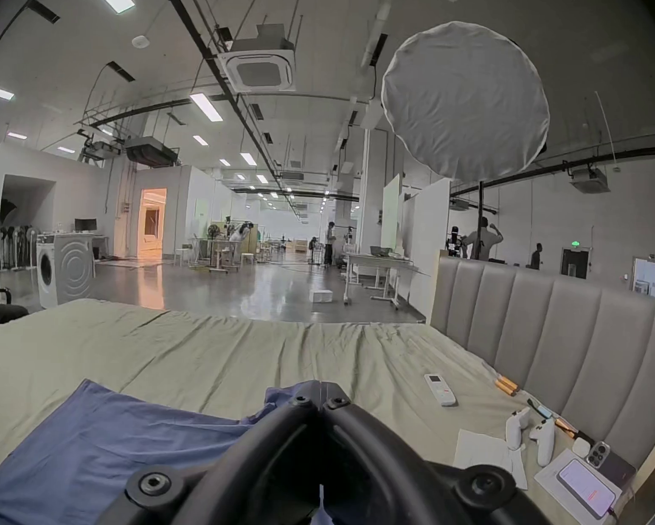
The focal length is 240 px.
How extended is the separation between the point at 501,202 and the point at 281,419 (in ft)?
32.764

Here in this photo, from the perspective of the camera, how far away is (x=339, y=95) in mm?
5414

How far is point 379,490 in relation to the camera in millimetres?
45

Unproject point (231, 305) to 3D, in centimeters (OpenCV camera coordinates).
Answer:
(-128.5, 55.8, 303.9)

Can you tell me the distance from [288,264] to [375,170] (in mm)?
3610

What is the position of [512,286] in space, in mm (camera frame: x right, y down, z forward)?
(600, 66, 631)

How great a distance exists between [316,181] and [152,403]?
8.169m

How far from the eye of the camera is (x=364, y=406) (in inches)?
19.09

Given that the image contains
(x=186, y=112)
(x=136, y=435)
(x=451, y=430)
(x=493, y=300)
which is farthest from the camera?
(x=186, y=112)

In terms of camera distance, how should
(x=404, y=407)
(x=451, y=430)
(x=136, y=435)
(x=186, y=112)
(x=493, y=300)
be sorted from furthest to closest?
(x=186, y=112) > (x=493, y=300) > (x=404, y=407) > (x=451, y=430) > (x=136, y=435)

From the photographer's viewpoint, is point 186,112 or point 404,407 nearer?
point 404,407

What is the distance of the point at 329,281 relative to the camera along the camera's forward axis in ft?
17.486

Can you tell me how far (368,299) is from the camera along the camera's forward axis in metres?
3.937

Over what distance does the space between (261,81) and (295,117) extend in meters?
3.918

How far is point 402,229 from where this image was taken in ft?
13.581

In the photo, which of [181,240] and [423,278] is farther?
[181,240]

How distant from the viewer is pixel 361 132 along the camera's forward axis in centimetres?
647.2

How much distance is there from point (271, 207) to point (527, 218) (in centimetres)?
843.8

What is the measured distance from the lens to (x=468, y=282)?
2.819ft

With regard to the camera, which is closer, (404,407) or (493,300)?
(404,407)

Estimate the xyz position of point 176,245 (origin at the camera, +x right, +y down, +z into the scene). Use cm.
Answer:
(-446.5, -57.7, 626.6)

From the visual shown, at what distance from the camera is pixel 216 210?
7.302 metres

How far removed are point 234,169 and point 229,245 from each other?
3207 mm
